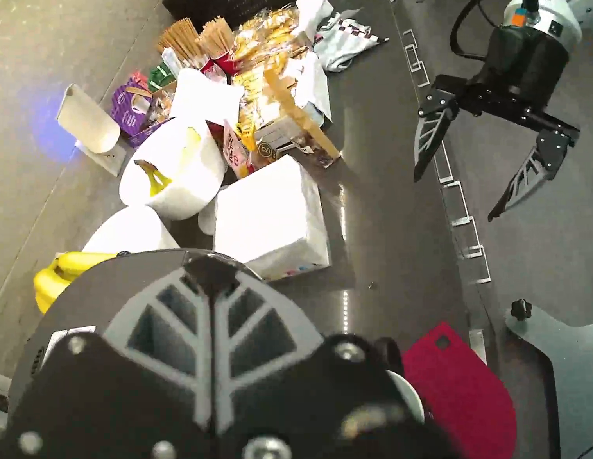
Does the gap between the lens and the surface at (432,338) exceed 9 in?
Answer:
yes
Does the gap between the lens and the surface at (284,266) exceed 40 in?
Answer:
no
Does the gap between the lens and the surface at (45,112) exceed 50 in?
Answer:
no
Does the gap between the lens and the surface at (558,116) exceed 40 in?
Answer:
yes
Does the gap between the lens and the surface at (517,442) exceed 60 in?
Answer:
no
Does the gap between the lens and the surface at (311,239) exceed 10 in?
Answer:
yes
